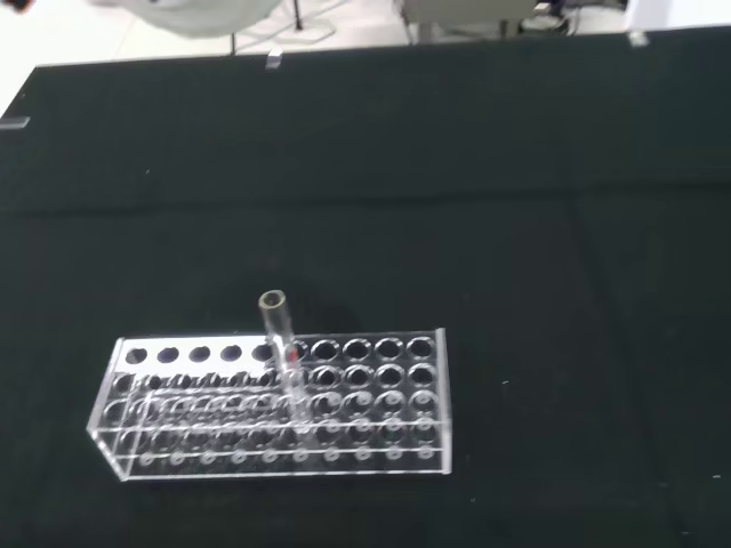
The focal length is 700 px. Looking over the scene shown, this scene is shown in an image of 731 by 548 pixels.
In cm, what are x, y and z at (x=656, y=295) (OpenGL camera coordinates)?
(25.5, -1.8, -62.5)

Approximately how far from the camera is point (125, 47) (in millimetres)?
2447

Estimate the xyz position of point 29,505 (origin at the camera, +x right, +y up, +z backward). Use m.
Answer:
(-0.251, -0.170, -0.519)

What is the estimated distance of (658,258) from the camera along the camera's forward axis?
656mm

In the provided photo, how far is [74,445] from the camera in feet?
1.811

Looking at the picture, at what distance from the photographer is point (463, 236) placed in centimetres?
69.3

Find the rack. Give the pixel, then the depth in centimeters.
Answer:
[377, 399], 51.4 centimeters

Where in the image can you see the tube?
(286, 361)

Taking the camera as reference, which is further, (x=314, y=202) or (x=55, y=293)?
(x=314, y=202)

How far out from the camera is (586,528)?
1.580ft

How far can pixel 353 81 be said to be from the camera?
91.1cm

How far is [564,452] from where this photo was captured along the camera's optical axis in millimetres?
522

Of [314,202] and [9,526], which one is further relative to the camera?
[314,202]

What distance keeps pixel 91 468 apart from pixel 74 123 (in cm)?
50.4

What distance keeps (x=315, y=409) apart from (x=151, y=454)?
131mm

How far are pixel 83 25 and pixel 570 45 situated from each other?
7.216ft

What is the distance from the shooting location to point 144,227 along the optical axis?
731 millimetres

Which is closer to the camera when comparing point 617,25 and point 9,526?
point 9,526

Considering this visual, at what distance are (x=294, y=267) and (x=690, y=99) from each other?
0.520 meters
